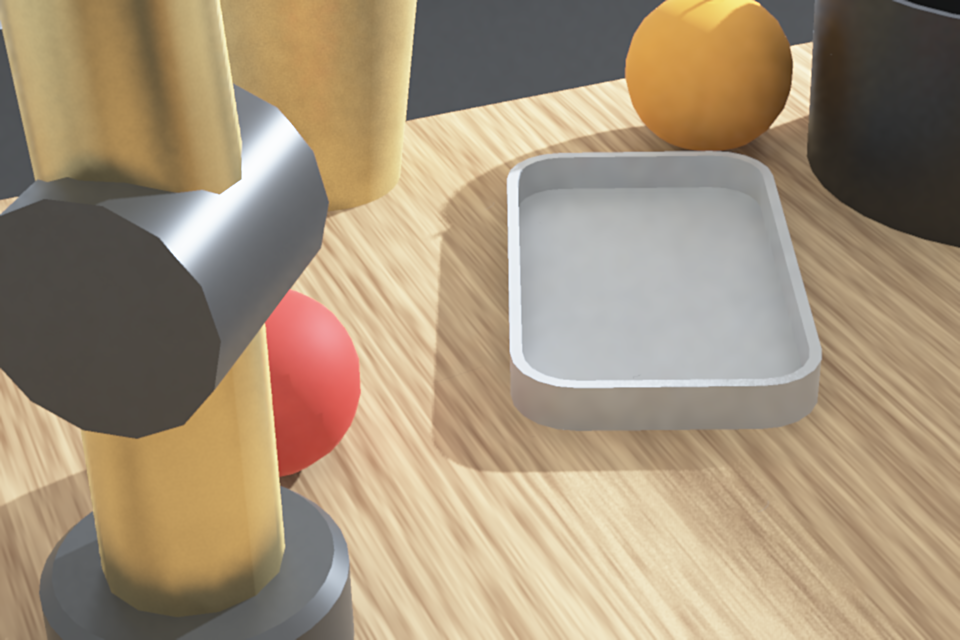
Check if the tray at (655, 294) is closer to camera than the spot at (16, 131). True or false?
True.

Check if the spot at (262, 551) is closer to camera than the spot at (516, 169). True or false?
True.

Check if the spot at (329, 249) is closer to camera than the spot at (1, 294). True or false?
False.

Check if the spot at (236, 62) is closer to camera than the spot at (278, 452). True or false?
False.

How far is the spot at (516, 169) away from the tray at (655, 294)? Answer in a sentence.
The straight-line distance between the spot at (516, 169) and the tray at (655, 294) is 9.3cm.

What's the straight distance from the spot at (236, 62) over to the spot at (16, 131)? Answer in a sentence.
The Euclidean distance from the spot at (236, 62) to the spot at (16, 131) measures 227.5cm.

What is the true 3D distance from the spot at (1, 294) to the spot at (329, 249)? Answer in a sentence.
The vector from the spot at (1, 294) to the spot at (329, 249) has a length of 30.1cm.

